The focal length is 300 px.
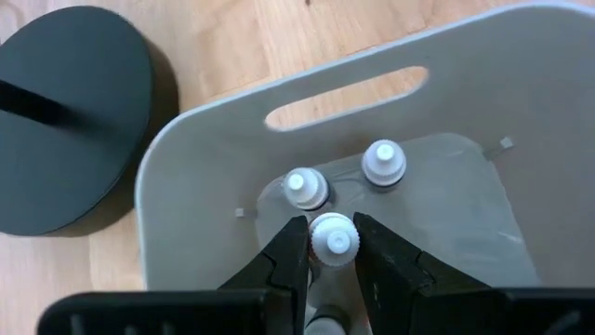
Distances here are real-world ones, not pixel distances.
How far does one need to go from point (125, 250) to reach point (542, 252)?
0.703ft

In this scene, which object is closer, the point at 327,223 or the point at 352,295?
the point at 327,223

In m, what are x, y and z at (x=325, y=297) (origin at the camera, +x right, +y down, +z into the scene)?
(0.013, 0.061, 0.145)

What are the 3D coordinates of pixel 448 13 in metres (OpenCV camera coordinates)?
(0.081, -0.085, 0.162)

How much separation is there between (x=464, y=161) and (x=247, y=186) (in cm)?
10.6

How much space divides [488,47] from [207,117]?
3.46 inches

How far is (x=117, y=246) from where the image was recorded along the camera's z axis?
18.2 centimetres

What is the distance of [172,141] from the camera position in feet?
0.32

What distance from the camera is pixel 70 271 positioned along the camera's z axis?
186 mm

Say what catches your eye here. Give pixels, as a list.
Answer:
- slotted handle (344,86)

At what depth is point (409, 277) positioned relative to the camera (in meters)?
0.06

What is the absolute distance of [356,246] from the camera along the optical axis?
91 mm

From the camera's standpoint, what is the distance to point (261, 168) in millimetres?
146

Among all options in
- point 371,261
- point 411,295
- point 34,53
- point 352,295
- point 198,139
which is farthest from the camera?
point 34,53

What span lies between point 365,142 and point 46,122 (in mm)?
186

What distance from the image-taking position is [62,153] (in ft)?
0.57

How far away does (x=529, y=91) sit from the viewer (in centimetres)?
9.7

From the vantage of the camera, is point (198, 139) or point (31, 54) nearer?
point (198, 139)
